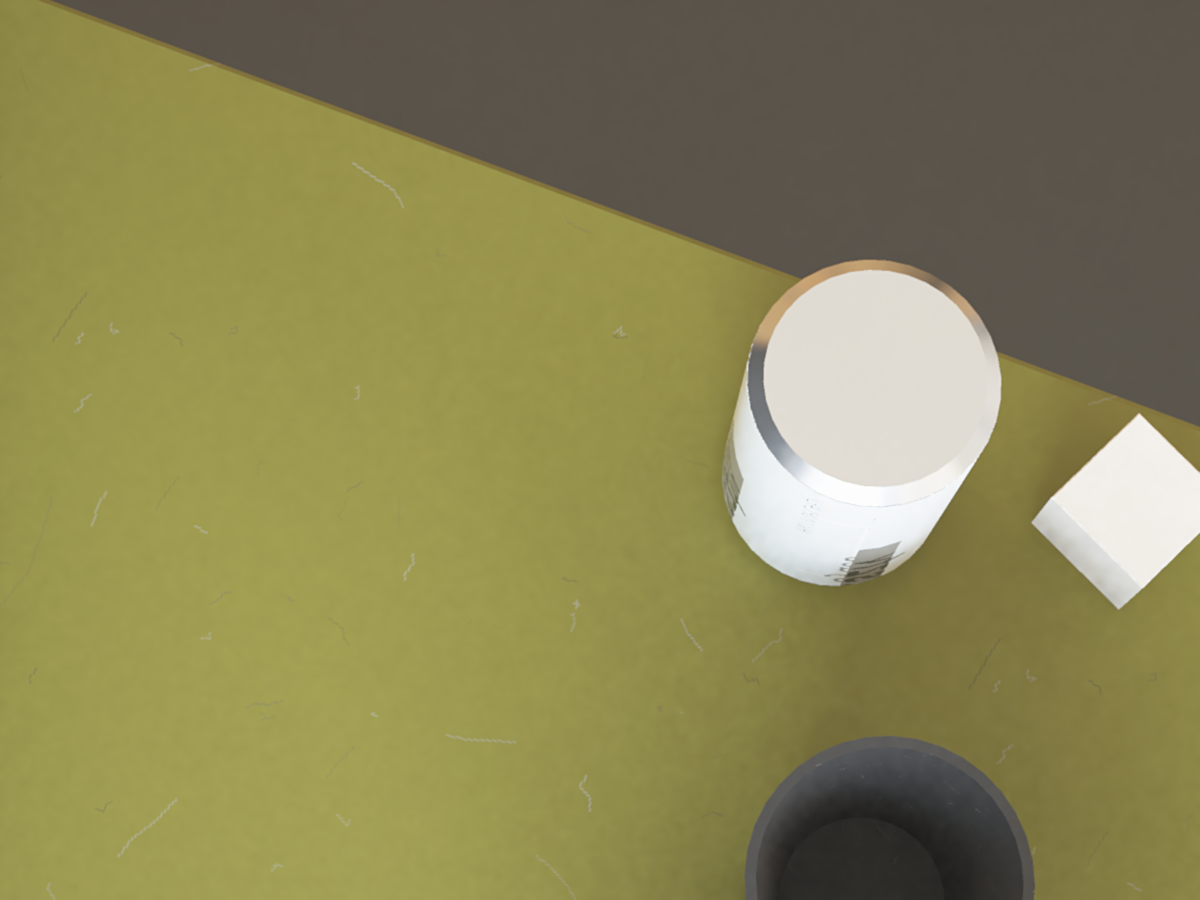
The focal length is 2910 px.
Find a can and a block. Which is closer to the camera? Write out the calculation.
Can: at (857, 420), depth ≈ 74.7 cm
Block: at (1125, 511), depth ≈ 83.1 cm
Depths: 74.7 < 83.1
Closer: can
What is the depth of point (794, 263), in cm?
163.1
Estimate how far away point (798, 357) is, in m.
0.751
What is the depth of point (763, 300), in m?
0.881
